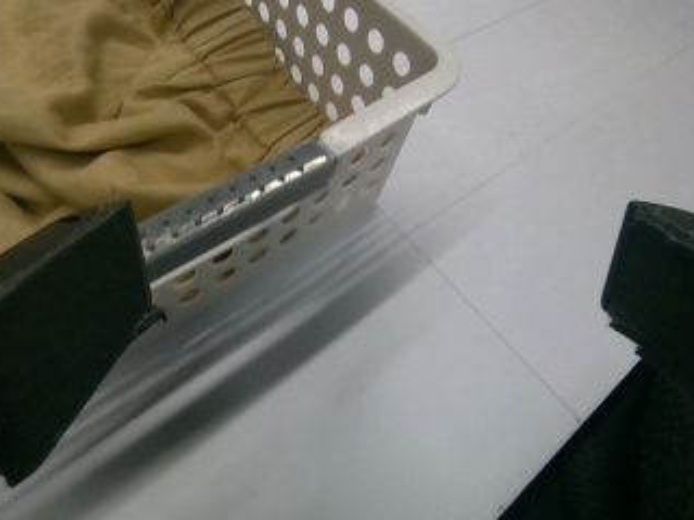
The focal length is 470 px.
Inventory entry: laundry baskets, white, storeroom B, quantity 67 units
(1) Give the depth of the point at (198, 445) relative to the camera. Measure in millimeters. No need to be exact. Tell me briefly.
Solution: Estimated at 166 mm.
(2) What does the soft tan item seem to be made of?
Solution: Fabric
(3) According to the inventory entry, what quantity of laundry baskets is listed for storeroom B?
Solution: 67 units
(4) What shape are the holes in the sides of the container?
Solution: Round or oval
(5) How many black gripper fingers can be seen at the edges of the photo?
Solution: Two
